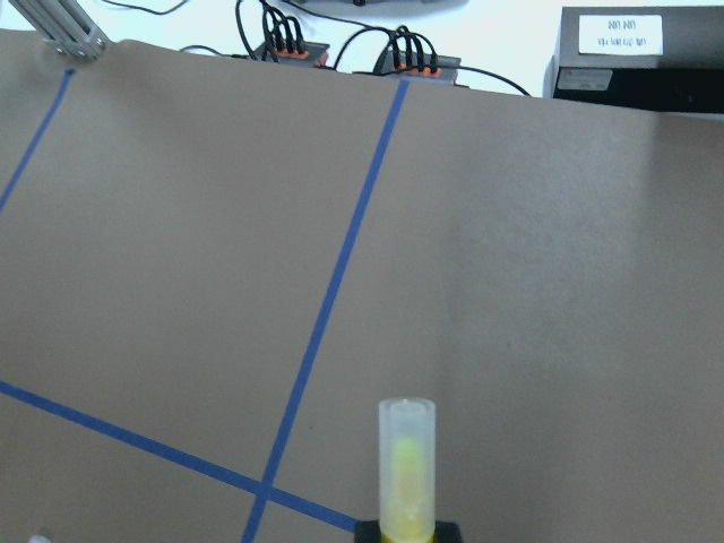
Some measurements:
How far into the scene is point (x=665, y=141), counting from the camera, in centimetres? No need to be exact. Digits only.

45

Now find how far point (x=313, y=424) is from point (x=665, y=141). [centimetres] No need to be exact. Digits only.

38

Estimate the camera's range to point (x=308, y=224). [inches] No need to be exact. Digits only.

19

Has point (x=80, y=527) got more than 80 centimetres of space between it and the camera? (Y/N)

N

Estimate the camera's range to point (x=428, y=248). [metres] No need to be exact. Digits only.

0.46

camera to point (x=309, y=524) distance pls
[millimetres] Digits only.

399

